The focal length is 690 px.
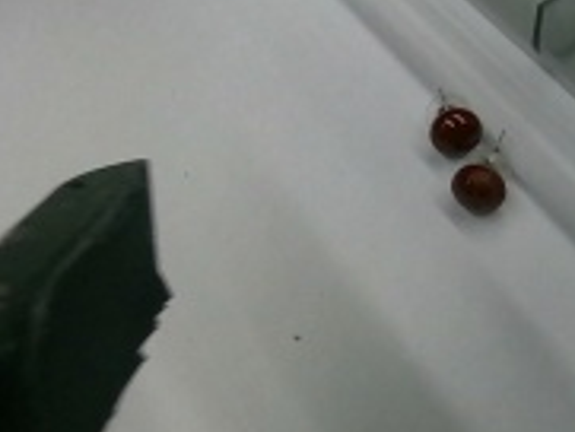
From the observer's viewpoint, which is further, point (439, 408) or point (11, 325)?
point (439, 408)

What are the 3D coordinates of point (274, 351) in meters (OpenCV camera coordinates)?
(-0.002, 0.027, 0.144)

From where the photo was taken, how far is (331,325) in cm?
14.3

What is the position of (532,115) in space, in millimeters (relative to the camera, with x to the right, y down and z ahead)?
(56, -23, 153)

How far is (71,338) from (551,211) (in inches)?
4.26

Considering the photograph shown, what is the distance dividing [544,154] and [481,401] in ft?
0.182

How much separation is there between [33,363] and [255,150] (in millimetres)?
109

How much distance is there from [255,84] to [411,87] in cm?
3.9

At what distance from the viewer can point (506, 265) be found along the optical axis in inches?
5.51

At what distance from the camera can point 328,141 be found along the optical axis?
0.162 meters

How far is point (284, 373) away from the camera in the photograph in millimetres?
142

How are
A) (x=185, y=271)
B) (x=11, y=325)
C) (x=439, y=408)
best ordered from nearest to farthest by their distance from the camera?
(x=11, y=325) < (x=439, y=408) < (x=185, y=271)

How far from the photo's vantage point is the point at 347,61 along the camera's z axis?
170 mm

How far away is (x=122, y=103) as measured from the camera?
179 millimetres

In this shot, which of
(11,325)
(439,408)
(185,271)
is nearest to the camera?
(11,325)

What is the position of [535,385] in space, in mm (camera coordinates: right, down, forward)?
(47, 32, 129)

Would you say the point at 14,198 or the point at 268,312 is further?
the point at 14,198

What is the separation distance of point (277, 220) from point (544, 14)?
0.072m

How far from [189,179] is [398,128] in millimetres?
51

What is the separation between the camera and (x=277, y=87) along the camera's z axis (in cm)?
17.1

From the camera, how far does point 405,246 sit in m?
0.147

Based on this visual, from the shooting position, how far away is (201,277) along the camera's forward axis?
0.507ft

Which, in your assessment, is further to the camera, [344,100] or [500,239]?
[344,100]
